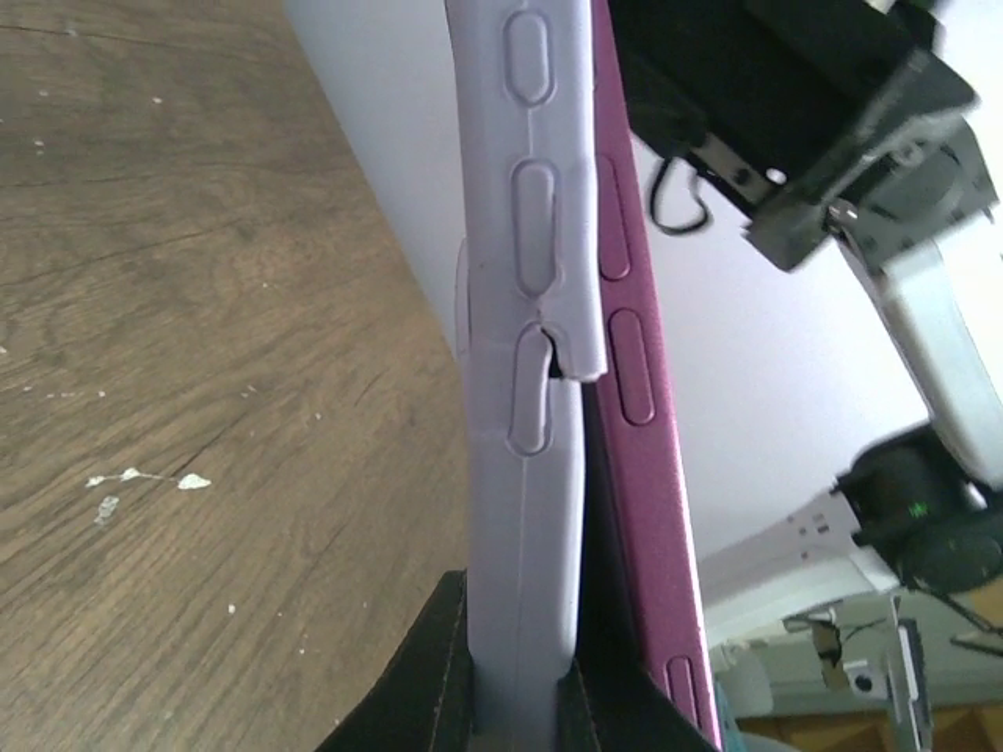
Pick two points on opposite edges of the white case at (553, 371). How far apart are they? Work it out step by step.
Physical size ≈ 1.3 cm
Edges: (465, 375), (604, 370)
Apparent size = √((604 − 465)² + (375 − 370)²) = 139 px
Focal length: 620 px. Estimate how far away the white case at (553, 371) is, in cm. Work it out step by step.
Depth = focal length × physical size ÷ apparent size = 620 × 1.3 ÷ 139 = 5.8 cm
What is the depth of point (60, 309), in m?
0.29
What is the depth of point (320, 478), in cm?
42.4
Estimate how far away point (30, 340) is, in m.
0.27
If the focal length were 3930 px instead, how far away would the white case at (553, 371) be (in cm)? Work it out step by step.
Depth = focal length × physical size ÷ apparent size = 3930 × 1.3 ÷ 139 = 36.8 cm
